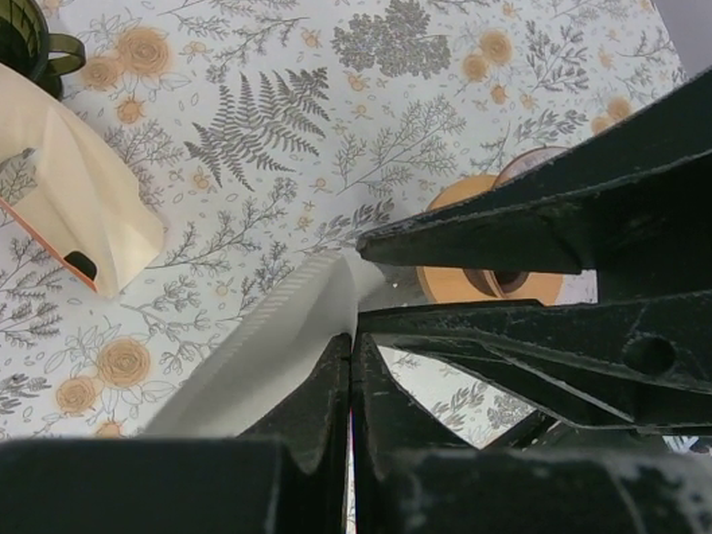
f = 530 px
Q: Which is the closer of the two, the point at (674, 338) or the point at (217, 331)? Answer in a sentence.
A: That's the point at (674, 338).
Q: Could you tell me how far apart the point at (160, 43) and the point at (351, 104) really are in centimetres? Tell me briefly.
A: 17.9 cm or so.
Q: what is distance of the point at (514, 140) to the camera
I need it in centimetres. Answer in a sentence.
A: Its depth is about 57.8 cm.
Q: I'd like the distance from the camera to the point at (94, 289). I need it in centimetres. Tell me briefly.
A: 40.4 cm from the camera.
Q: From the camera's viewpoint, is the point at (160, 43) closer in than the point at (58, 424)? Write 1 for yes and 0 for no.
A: 0
